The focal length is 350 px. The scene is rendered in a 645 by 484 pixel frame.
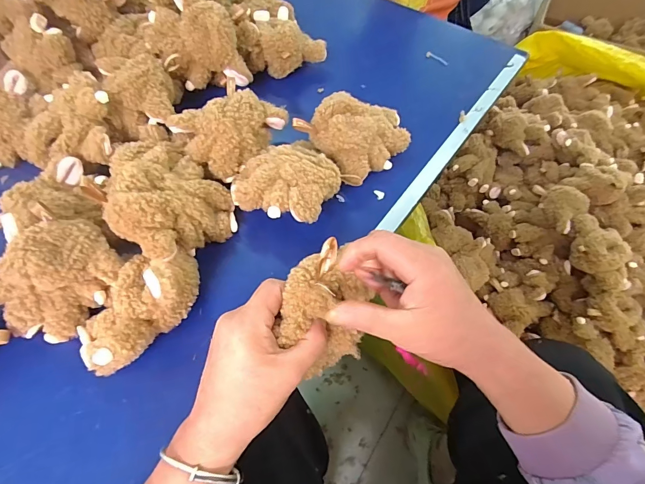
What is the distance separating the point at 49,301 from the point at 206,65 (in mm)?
332

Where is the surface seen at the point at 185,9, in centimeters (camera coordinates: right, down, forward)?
(-17.2, -29.1, 44.3)

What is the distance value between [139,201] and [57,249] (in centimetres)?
8.6

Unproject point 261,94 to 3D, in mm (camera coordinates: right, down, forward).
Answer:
(-90, -217, 520)

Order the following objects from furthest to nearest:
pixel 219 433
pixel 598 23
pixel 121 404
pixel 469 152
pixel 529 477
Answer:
pixel 598 23, pixel 469 152, pixel 121 404, pixel 529 477, pixel 219 433

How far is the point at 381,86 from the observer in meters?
0.529

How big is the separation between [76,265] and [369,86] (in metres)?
0.437

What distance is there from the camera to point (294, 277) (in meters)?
0.281

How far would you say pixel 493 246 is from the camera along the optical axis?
69.0 centimetres

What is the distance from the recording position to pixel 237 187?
374mm

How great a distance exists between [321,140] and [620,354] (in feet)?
2.096

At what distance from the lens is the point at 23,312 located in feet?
1.072

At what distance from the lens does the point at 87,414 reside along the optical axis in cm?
31.6

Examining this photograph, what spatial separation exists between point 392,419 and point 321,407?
16.1 centimetres

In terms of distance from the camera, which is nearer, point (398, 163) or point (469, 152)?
point (398, 163)

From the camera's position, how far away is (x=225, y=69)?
46.6 cm

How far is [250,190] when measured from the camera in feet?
1.213

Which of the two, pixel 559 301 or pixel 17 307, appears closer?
pixel 17 307

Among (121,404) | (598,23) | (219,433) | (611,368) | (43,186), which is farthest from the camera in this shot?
(598,23)

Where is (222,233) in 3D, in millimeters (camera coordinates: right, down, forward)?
(-108, -10, 384)

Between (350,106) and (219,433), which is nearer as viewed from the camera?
(219,433)

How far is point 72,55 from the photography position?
0.458 m

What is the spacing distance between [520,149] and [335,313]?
2.221ft
